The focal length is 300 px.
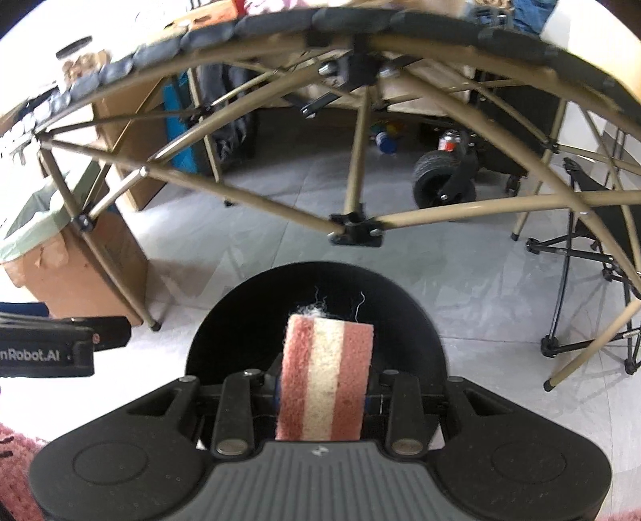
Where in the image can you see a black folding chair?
[615,223]

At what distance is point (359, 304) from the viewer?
314 mm

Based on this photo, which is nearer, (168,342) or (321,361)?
(321,361)

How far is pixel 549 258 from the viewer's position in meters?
0.648

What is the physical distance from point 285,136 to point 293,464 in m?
1.252

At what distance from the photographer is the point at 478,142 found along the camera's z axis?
0.564m

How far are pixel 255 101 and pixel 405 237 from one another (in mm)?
578

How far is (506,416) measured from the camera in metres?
0.060

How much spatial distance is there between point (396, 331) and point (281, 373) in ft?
0.728

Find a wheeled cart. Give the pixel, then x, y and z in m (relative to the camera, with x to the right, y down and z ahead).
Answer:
[445, 180], at (0.309, -0.271, 0.667)

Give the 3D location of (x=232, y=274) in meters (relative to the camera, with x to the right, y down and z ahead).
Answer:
(-0.205, -0.033, 0.660)

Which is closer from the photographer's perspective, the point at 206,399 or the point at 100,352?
the point at 206,399

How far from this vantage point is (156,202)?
880mm

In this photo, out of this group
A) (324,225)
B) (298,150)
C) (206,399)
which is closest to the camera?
(206,399)

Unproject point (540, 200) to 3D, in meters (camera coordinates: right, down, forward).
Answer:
(0.188, -0.076, 0.197)

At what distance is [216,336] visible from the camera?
0.885 feet

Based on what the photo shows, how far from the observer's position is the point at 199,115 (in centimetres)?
57.3

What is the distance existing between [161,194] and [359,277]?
3.060 ft

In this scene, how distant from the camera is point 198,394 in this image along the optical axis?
0.082m
